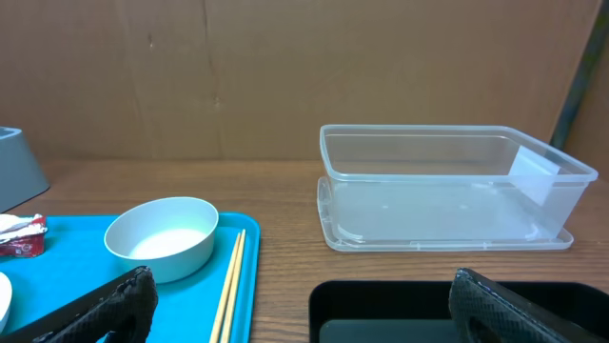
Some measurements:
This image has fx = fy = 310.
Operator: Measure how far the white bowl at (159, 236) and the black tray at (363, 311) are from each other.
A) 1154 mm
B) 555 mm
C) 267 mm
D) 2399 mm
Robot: C) 267 mm
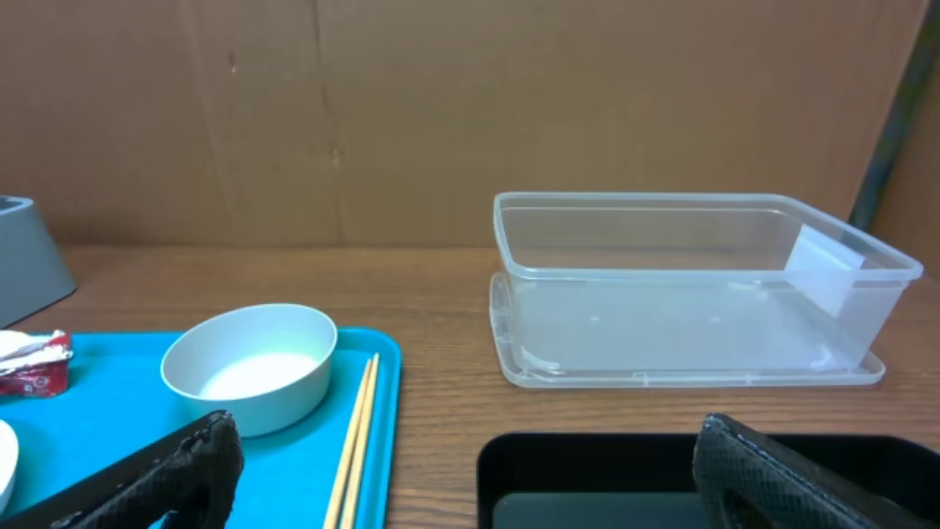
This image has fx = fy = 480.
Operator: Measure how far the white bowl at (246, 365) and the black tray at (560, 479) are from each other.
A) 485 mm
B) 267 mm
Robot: B) 267 mm
